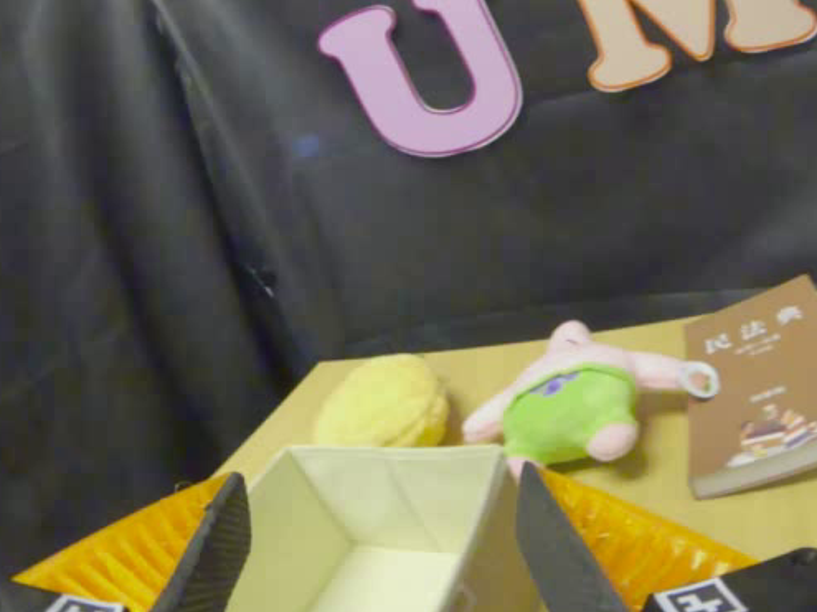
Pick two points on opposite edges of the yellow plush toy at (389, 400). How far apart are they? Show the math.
Real span ≈ 14.7 cm
Opposite edges: (325, 400), (448, 400)
Span in the image = 448 − 325 = 123 px
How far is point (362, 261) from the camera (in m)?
1.009
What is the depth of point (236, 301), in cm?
104.5
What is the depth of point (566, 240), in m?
0.825
